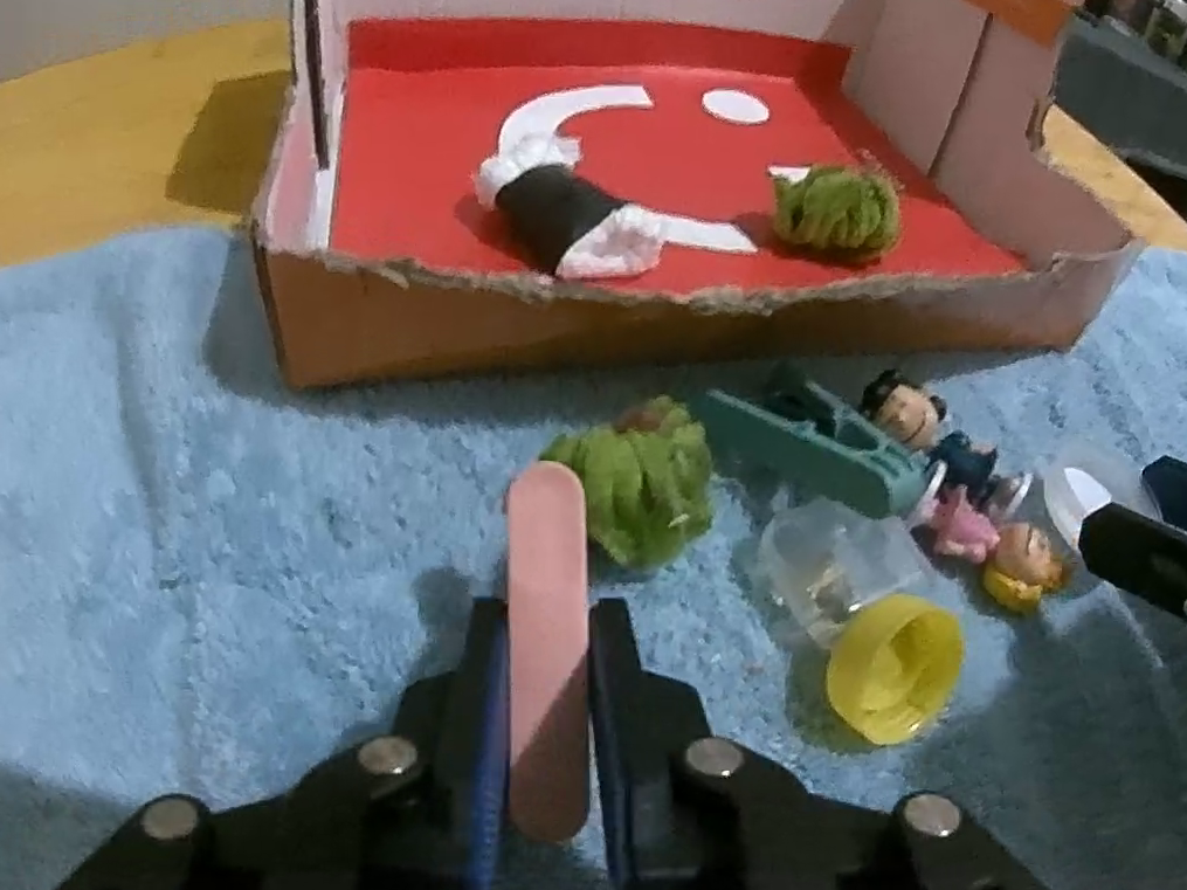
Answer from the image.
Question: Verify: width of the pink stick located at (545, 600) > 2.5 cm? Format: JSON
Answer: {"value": false}

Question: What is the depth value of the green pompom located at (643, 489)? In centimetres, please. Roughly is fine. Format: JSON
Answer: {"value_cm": 14}

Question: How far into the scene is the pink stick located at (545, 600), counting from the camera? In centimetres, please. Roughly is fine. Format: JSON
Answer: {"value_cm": 11}

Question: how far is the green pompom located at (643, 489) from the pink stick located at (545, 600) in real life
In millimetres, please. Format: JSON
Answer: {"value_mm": 39}

